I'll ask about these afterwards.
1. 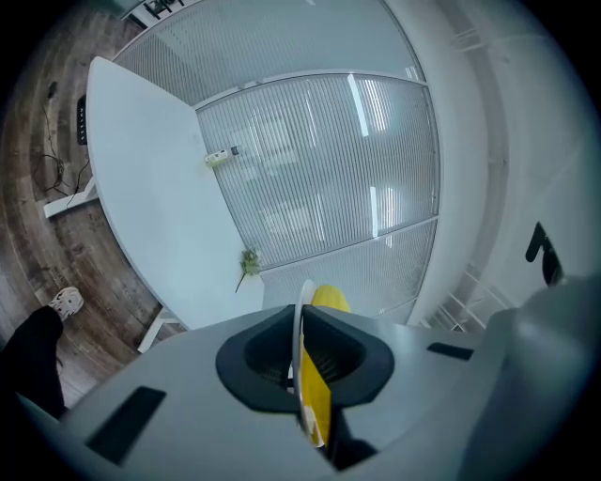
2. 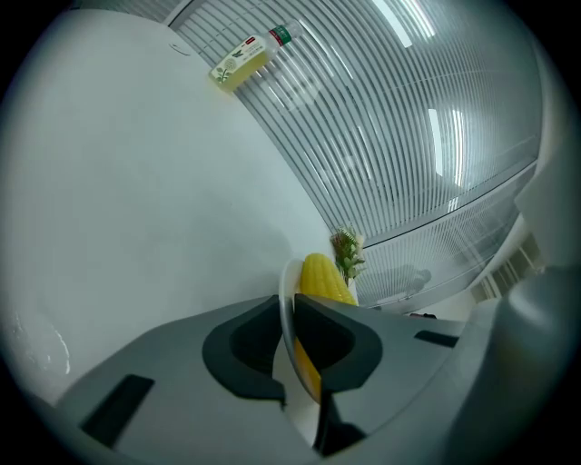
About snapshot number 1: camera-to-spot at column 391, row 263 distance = 111.8 cm.
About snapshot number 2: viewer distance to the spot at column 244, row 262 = 12.4 cm.
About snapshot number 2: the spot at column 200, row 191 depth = 10.7 cm.
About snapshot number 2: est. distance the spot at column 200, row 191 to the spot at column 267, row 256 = 9.8 cm.
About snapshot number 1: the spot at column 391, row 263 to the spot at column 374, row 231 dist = 40.4 cm.
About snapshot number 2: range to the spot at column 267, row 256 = 15.6 cm.
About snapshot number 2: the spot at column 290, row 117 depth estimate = 30.0 cm.
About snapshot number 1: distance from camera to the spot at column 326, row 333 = 7.7 cm.
